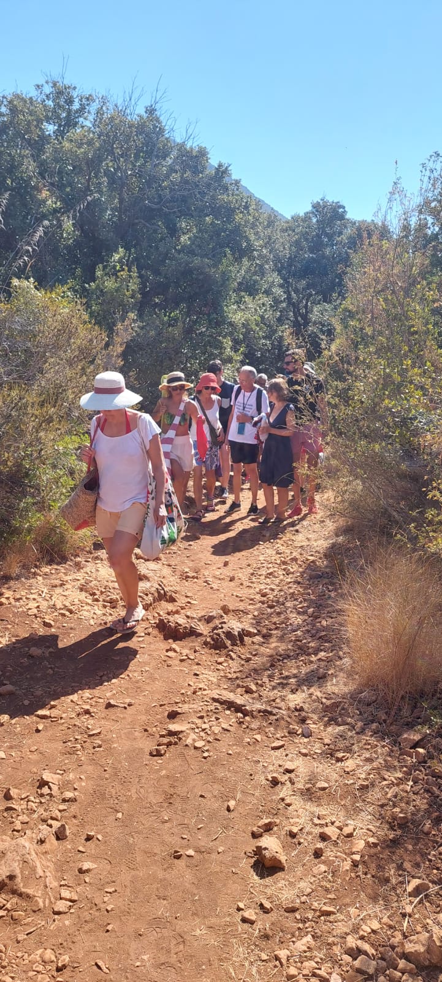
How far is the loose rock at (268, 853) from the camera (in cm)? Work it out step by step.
Edges: (270, 836), (270, 869)
Actual size ≈ 12.8 cm
Apparent size = 869 - 836 = 33 px
Focal length ≈ 710 px
Depth = focal length × actual size / apparent size = 710 × 12.8 / 33 = 275.4 cm
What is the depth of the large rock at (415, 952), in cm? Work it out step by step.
Edges: (419, 933), (419, 967)
Actual size ≈ 10.9 cm
Apparent size = 967 - 933 = 34 px
Depth = focal length × actual size / apparent size = 710 × 10.9 / 34 = 227.6 cm
